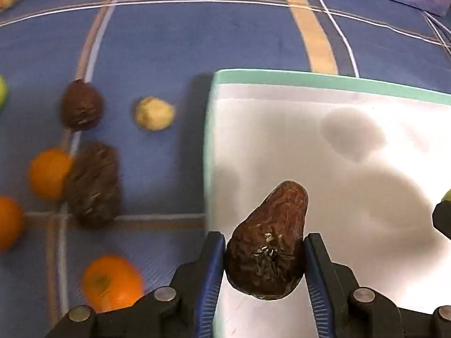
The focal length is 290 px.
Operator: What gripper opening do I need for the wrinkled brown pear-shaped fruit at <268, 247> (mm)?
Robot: 29 millimetres.
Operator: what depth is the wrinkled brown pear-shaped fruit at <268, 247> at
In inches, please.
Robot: 4.3 inches.
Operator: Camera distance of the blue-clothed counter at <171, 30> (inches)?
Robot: 9.3 inches.
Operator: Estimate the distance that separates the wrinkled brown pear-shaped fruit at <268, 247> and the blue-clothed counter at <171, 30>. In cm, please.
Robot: 21.8 centimetres.
